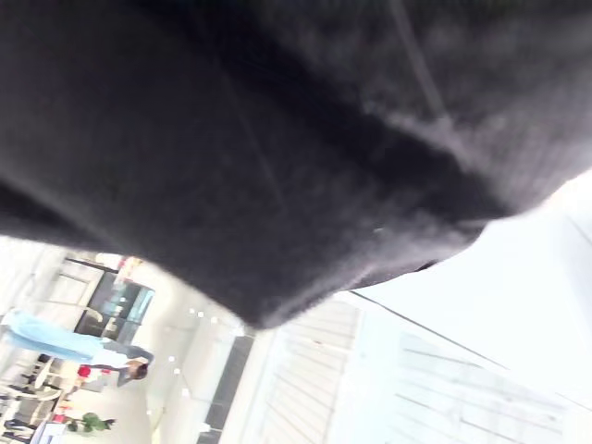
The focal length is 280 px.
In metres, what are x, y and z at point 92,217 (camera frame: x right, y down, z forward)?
(-0.043, -0.003, 0.058)

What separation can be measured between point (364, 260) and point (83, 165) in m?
0.060

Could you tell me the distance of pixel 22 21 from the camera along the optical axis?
0.046 m

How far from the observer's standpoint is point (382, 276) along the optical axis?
91mm

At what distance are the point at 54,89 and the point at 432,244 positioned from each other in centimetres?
9.1

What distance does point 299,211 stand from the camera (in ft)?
0.179

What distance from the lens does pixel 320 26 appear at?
51 millimetres

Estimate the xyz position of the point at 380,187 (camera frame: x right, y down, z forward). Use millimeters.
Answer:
(17, -10, 62)

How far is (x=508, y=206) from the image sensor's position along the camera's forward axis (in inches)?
2.85

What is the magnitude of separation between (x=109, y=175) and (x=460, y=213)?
0.249 feet

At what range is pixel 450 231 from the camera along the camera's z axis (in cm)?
7.4

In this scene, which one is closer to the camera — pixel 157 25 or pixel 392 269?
pixel 157 25

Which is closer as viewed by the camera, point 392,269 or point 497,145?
point 497,145

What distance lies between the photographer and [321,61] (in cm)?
5.5

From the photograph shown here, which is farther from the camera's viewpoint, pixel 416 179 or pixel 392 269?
pixel 392 269

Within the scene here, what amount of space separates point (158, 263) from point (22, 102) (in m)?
0.038

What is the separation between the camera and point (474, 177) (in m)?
0.061

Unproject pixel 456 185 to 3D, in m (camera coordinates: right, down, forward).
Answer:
(0.035, -0.010, 0.063)

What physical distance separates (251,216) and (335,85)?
31 mm

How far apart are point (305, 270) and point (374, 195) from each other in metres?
0.022

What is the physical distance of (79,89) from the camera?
0.175 ft
